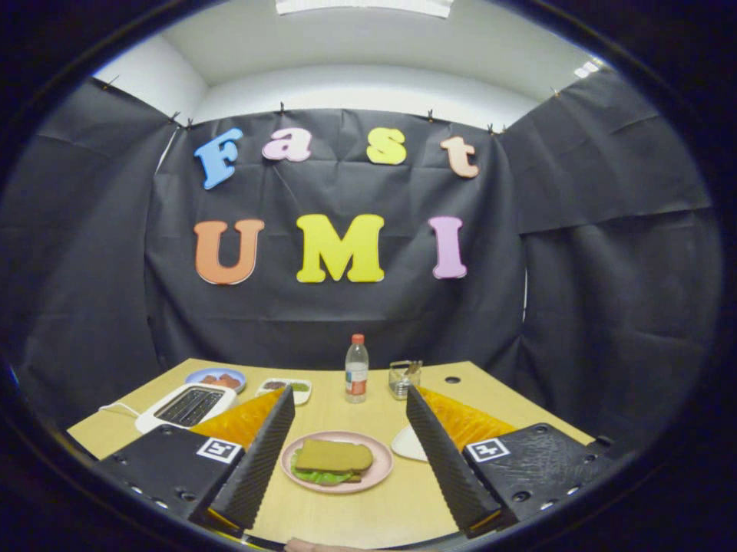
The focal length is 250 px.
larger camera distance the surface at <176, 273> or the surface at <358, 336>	the surface at <176, 273>
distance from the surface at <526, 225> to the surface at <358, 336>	38.4 in
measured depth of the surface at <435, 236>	40.4 in
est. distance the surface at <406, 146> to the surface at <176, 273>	49.1 in
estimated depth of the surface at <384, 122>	40.1 in
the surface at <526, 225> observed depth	38.8 in
